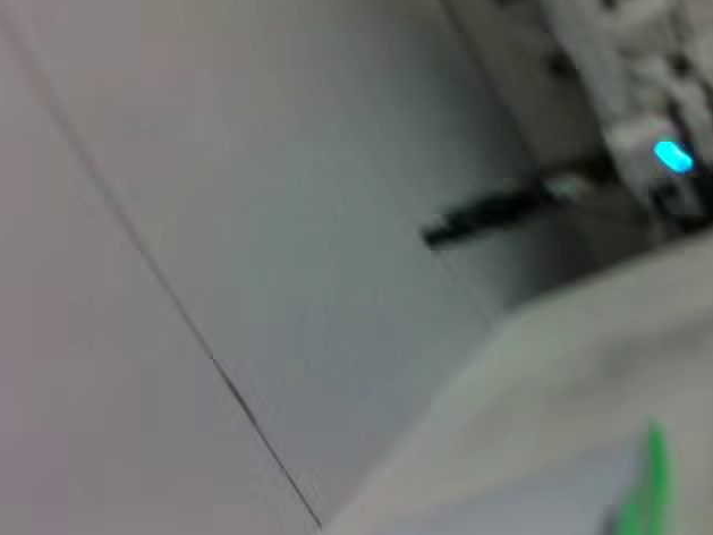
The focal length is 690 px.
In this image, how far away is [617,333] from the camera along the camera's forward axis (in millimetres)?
728

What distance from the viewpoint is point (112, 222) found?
611 millimetres

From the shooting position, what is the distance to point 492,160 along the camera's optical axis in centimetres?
115.1

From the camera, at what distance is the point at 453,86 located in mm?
1160

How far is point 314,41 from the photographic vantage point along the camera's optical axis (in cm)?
93.4

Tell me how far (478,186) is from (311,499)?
0.62 metres

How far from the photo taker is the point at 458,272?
37.96 inches

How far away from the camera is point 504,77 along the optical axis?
1244 mm

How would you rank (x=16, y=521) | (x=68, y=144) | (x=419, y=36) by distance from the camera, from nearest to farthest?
(x=16, y=521) < (x=68, y=144) < (x=419, y=36)

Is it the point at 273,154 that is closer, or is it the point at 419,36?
the point at 273,154

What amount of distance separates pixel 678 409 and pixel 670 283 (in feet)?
1.05

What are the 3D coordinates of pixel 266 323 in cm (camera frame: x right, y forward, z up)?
(-8.9, 68.2, -5.6)

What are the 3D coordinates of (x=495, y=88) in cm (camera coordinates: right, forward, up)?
(24.9, 124.7, 32.0)

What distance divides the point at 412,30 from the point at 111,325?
30.52 inches

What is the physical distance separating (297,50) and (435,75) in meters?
0.31

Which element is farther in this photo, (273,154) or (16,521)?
(273,154)

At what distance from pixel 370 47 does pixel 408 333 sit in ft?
1.48

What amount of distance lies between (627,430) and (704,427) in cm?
6.3

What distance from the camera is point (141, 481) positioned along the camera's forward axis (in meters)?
0.54

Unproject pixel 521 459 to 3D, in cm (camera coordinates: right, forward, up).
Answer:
(13.4, 56.5, -15.7)

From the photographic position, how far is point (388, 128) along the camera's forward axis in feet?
3.17

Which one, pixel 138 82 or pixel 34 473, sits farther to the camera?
pixel 138 82

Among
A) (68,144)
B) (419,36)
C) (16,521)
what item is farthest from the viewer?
(419,36)
